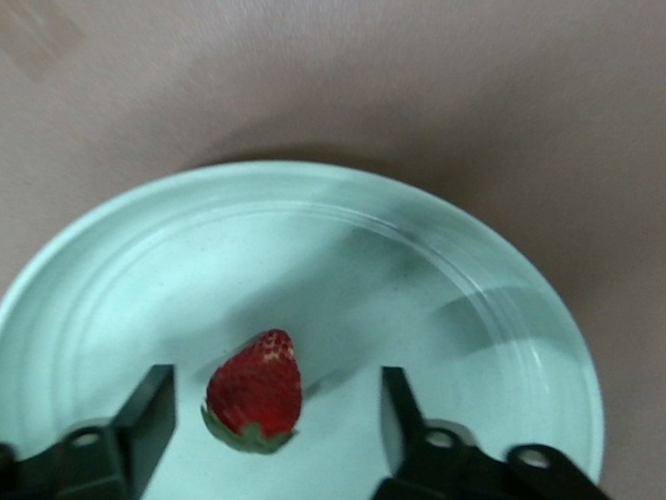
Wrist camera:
To center on the small pale scrap, the arm must translate left.
Along the camera's viewing axis, the small pale scrap is 14.3 cm out.
To line the gripper up with the small pale scrap in its own frame, it must move 11.7 cm up.
Seen from the camera, the strawberry lies at a depth of 14.4 cm.
